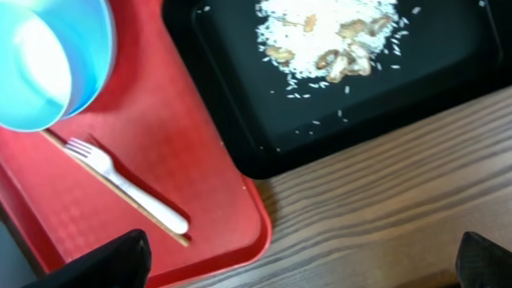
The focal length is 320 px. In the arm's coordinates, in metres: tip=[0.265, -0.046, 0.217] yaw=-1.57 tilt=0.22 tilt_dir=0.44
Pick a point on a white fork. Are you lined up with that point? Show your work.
White fork: pixel (78, 148)
Spot straight below the gripper: (326, 112)
Gap right in the image ≈ -0.273 m
Gap up in the image ≈ -0.047 m
Image right, in the arm's axes = (cos(yaw), sin(yaw)) = (cos(-1.57), sin(-1.57)) = (0.001, -1.000)
Image up, in the arm's axes = (-sin(yaw), cos(yaw)) = (1.000, 0.001)
Move = gap right × image right + gap up × image up = -0.273 × (0.001, -1.000) + (-0.047) × (1.000, 0.001) = (-0.047, 0.273) m
New position = tip + move = (0.265, -0.046) + (-0.047, 0.273) = (0.218, 0.227) m
Length of the move = √((-0.047)² + 0.273²) = 0.277 m
Lined up (within 0.02 m)? 0.277 ≥ 0.02, so no
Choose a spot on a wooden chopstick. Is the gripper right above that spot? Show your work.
Wooden chopstick: pixel (126, 197)
Spot straight below the gripper: (326, 112)
Gap right in the image ≈ -0.222 m
Gap up in the image ≈ -0.102 m
Image right, in the arm's axes = (cos(yaw), sin(yaw)) = (cos(-1.57), sin(-1.57)) = (0.001, -1.000)
Image up, in the arm's axes = (-sin(yaw), cos(yaw)) = (1.000, 0.001)
Move = gap right × image right + gap up × image up = -0.222 × (0.001, -1.000) + (-0.102) × (1.000, 0.001) = (-0.102, 0.222) m
New position = tip + move = (0.265, -0.046) + (-0.102, 0.222) = (0.163, 0.176) m
Length of the move = √((-0.102)² + 0.222²) = 0.244 m
Lined up (within 0.02 m)? 0.244 ≥ 0.02, so no
